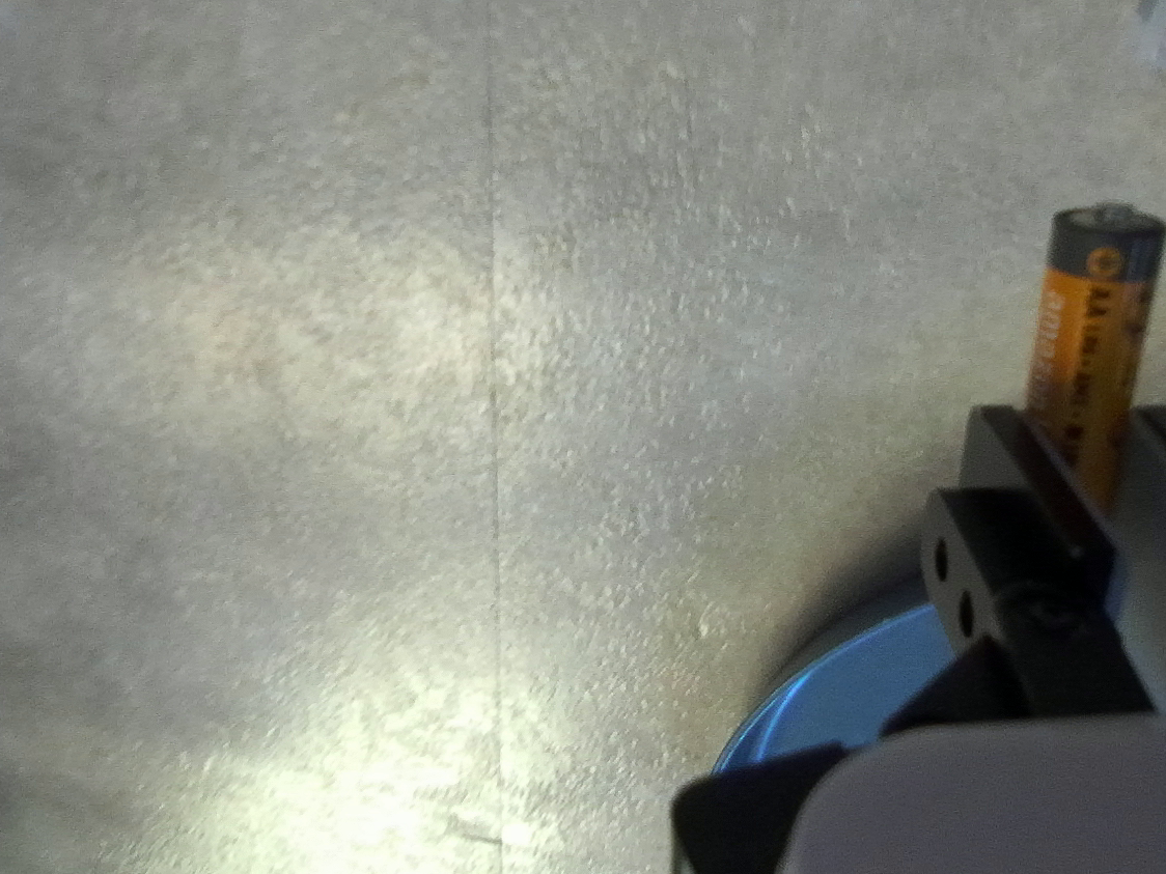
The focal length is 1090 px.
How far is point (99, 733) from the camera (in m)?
0.370
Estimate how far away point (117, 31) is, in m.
0.226
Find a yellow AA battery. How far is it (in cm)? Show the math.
Pixel: (1105, 252)
Edges: (1036, 340), (1139, 362)
Apparent size = sqrt((1139 - 1036)^2 + (362 - 340)^2) = 105 px
Actual size ≈ 1.3 cm
Distance = focal length * actual size / apparent size = 1090 * 1.3 / 105 = 13.5 cm
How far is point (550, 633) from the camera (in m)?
0.310
